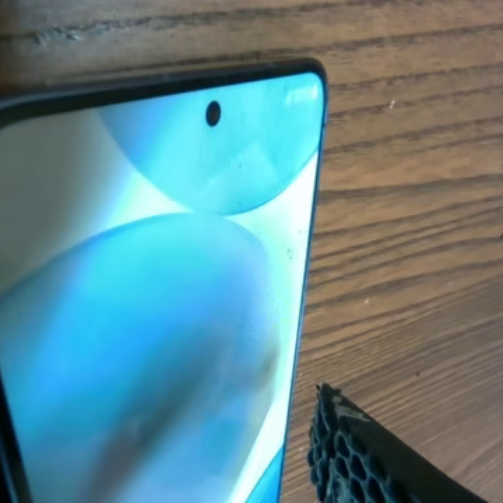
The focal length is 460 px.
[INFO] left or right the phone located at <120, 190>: Left
